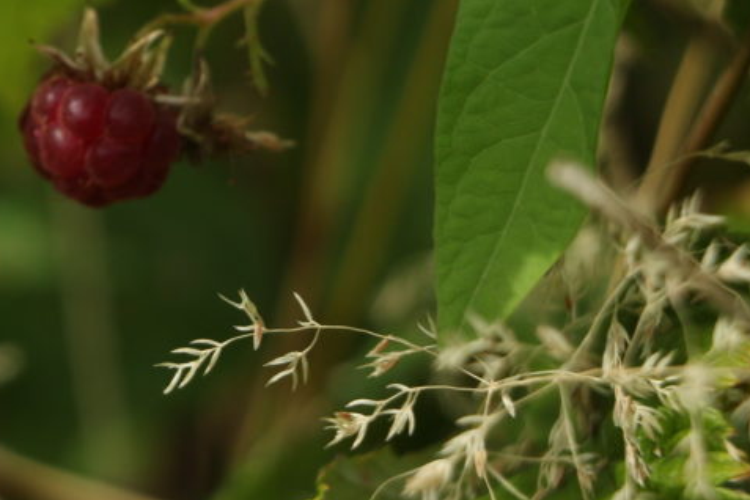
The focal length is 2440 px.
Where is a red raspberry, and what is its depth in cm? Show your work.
Location: (98, 139)
Edge pixels: (21, 113), (170, 164)
Size in the image = sqrt((170 - 21)^2 + (164 - 113)^2) = 157 px
True size: about 1.4 cm
Depth = focal length * true size / size in the image = 2440 * 1.4 / 157 = 21.8 cm
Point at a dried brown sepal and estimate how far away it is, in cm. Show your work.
Location: (147, 77)
Edge pixels: (38, 46), (275, 151)
Size in the image = sqrt((275 - 38)^2 + (151 - 46)^2) = 259 px
True size: about 2.3 cm
Depth = focal length * true size / size in the image = 2440 * 2.3 / 259 = 21.7 cm
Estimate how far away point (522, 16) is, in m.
0.190
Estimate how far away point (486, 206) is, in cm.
18.7
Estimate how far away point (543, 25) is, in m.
0.190
